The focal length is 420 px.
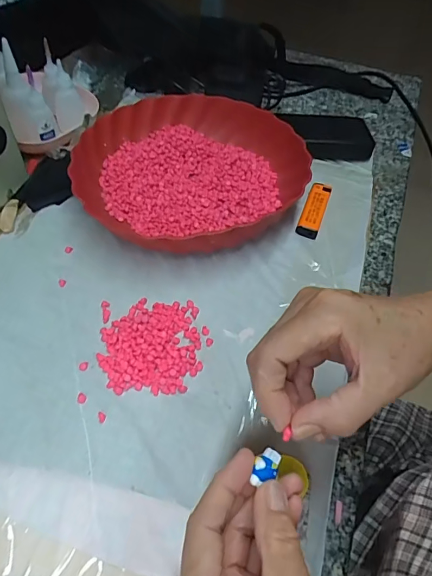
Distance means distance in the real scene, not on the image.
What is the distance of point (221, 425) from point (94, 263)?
201 millimetres

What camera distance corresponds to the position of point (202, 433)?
0.311m

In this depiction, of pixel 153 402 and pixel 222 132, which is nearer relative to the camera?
pixel 153 402

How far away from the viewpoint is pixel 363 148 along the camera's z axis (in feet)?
1.774

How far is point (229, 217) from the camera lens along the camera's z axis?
446 mm

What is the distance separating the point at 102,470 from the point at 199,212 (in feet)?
0.866

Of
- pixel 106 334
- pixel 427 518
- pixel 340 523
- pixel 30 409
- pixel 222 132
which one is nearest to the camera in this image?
pixel 427 518

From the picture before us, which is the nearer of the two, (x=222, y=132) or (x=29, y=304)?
(x=29, y=304)

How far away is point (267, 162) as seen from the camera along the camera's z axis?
0.499 m

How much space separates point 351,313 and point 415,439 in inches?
10.61

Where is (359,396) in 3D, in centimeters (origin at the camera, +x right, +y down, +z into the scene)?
(7.4, 5.6, 21.5)

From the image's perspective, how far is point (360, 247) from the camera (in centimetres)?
44.7

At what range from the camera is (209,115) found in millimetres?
518

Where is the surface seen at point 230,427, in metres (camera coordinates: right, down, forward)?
(0.011, 0.106, 0.316)

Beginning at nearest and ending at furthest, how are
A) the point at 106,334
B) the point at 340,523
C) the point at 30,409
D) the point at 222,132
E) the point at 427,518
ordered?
1. the point at 427,518
2. the point at 340,523
3. the point at 30,409
4. the point at 106,334
5. the point at 222,132

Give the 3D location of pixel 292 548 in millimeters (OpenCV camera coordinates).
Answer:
(35, 119, 191)

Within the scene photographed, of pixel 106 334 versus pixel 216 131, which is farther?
pixel 216 131

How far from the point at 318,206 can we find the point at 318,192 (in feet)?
0.074

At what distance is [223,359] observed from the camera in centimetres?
35.3

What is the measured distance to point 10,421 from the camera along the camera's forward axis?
1.026 feet

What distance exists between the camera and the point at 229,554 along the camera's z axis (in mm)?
219

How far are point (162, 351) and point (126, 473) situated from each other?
0.096 meters

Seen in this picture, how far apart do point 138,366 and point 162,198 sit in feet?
0.645
